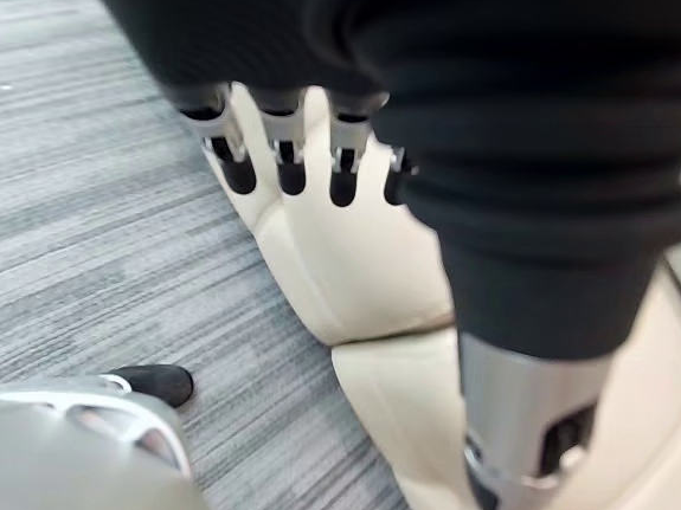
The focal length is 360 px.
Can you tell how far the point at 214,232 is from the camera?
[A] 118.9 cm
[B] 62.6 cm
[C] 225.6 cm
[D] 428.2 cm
[B] 62.6 cm
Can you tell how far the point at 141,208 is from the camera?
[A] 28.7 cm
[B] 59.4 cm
[B] 59.4 cm
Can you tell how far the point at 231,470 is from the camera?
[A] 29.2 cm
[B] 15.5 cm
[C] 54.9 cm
[C] 54.9 cm
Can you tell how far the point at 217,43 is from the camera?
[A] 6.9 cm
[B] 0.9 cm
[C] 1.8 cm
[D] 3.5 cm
[A] 6.9 cm
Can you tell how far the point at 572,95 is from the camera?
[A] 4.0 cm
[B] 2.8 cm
[A] 4.0 cm
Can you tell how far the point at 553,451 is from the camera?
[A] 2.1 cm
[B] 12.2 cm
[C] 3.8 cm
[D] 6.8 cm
[D] 6.8 cm
